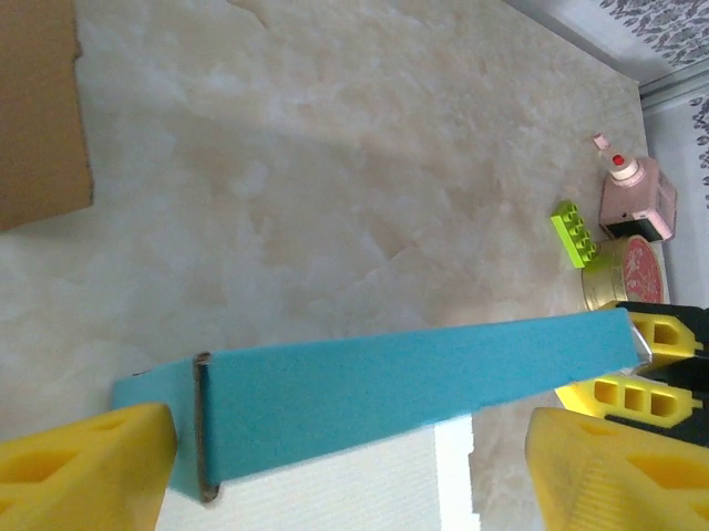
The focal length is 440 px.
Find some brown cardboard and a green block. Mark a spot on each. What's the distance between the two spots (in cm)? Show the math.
Brown cardboard: pixel (45, 174), depth ≈ 16.4 cm
Green block: pixel (582, 249), depth ≈ 43.5 cm
Gap across the image ≈ 35.1 cm
Depth gap = 43.5 − 16.4 = 27.1 cm
Straight-line distance = √(gap across the image² + depth gap²) = √(35.1² + 27.1²) = 44.3 cm
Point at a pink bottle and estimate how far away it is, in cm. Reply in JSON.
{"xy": [638, 201], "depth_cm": 45.7}
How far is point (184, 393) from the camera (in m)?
0.097
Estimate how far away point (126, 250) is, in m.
0.201
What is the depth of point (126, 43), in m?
0.213
